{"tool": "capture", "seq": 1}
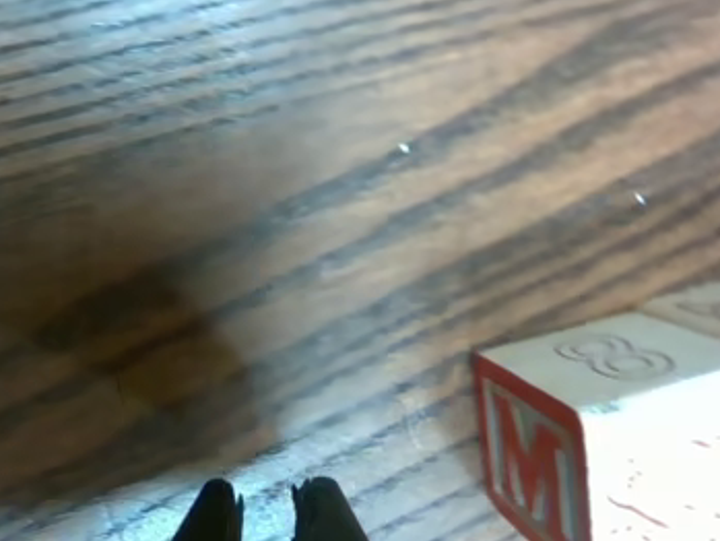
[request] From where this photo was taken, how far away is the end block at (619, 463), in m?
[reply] 0.094m
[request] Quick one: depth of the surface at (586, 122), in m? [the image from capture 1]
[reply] 0.116m
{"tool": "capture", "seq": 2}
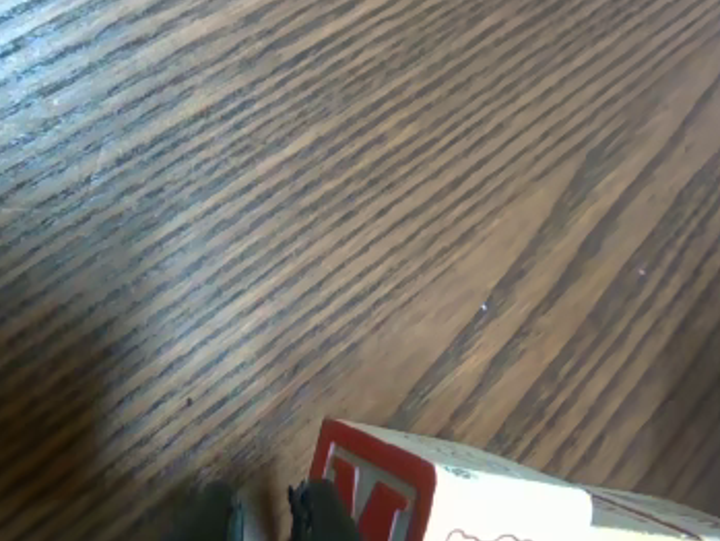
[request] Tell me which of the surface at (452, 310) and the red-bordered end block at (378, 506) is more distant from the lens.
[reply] The surface at (452, 310)
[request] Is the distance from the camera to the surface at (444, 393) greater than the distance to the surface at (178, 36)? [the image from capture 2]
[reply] Yes
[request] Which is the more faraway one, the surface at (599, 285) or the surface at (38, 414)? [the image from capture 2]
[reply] The surface at (599, 285)
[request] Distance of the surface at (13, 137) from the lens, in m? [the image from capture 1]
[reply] 0.087m
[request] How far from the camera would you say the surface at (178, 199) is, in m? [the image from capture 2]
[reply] 0.099m
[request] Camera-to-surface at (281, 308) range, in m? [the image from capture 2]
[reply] 0.109m
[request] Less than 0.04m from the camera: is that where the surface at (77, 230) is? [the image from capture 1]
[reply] No
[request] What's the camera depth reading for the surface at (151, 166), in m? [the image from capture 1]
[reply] 0.094m
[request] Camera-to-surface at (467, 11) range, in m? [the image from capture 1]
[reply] 0.106m
